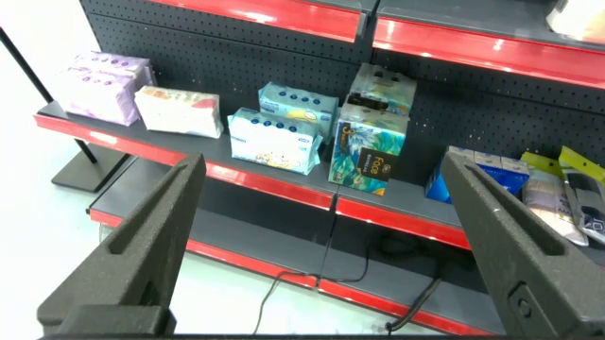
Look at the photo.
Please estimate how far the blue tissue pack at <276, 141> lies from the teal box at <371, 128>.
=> ~220 mm.
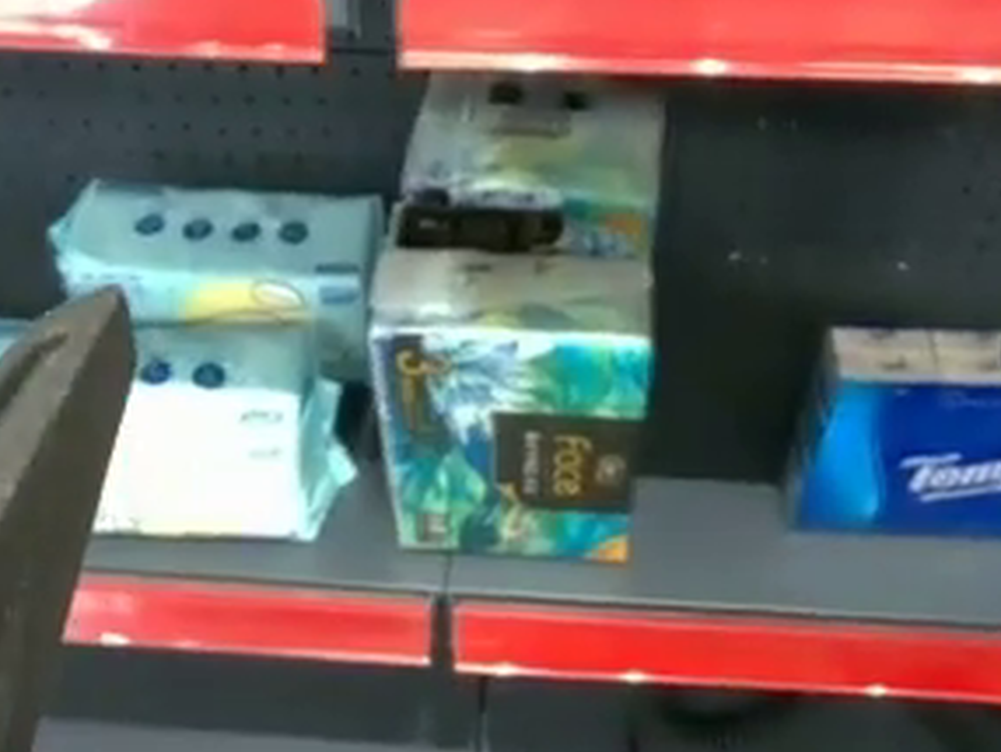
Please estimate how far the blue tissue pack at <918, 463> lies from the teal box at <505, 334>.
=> ~255 mm.
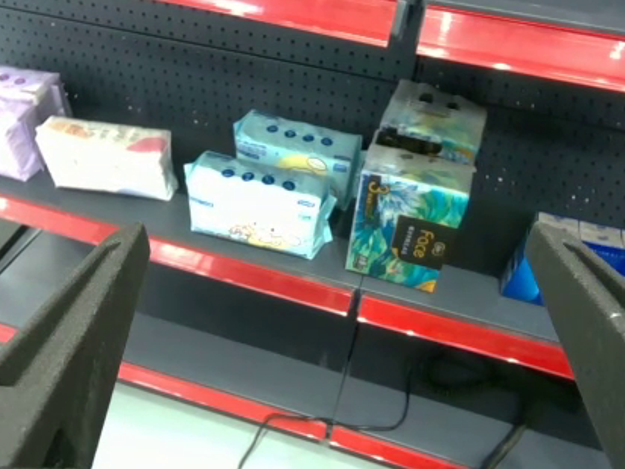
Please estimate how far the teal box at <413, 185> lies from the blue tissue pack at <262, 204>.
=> ~220 mm.
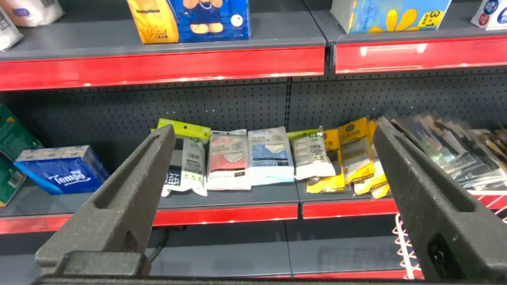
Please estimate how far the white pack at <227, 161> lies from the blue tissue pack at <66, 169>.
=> ~404 mm.
